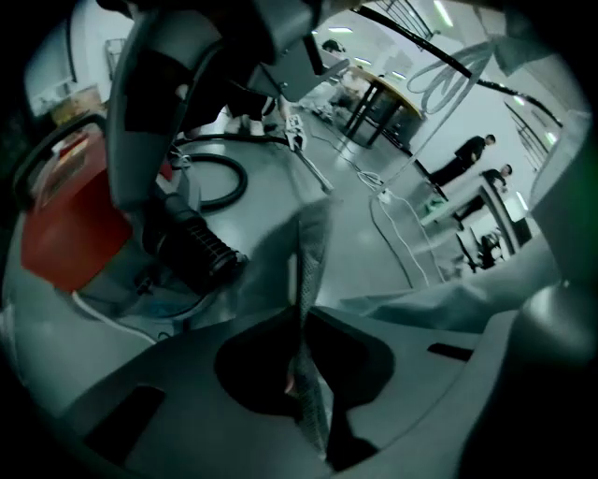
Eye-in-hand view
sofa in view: false
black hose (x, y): [242, 178]
